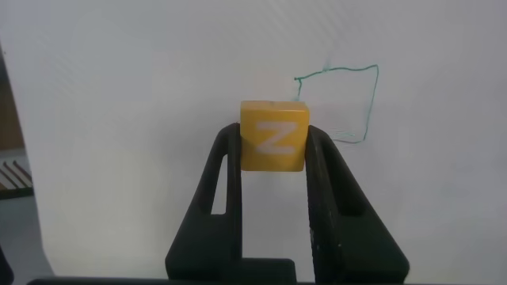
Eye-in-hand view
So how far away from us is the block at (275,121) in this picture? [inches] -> 4.4 in
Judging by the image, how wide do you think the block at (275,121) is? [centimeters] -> 2.9 cm
